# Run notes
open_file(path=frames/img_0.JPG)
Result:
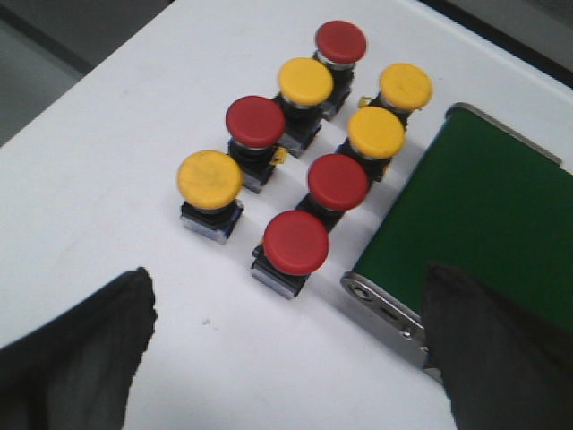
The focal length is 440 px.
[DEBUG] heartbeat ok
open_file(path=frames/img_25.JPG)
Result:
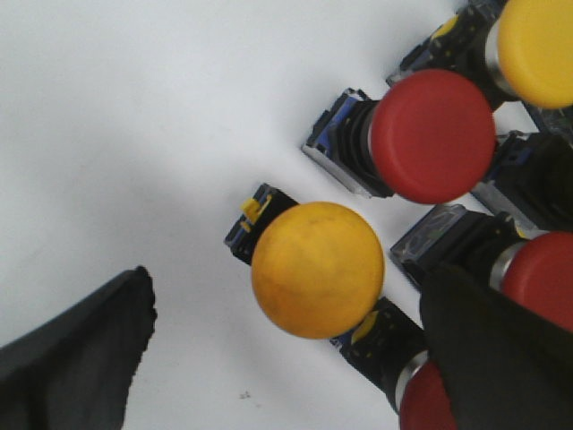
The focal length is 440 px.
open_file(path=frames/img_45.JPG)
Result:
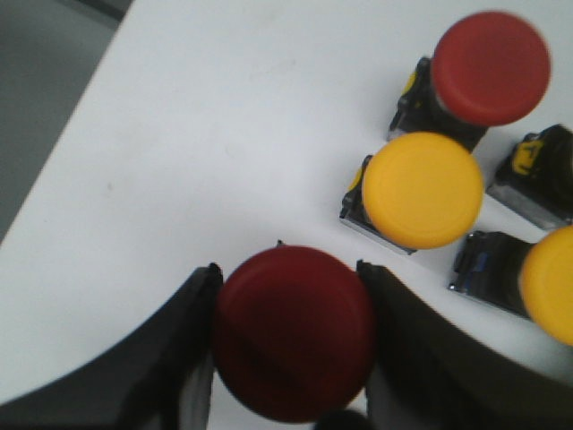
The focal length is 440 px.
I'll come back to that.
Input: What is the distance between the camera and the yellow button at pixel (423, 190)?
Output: About 142 millimeters
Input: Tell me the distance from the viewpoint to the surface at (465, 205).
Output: About 141 millimeters
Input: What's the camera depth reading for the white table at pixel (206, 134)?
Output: About 226 millimeters
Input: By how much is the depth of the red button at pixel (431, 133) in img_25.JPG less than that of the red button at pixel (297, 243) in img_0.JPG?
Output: 125 millimeters
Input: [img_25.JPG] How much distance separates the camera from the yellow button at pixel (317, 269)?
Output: About 119 millimeters
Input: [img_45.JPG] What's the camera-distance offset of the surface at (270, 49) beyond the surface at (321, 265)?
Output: About 127 millimeters
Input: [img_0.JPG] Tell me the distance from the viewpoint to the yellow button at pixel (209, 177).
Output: About 259 millimeters
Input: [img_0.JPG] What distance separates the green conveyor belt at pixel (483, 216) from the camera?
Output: About 281 millimeters
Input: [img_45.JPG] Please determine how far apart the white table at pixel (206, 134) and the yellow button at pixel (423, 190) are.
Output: About 123 millimeters
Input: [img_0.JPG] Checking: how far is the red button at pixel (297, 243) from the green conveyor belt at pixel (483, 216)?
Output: About 124 millimeters
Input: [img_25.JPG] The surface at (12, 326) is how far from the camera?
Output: About 171 millimeters
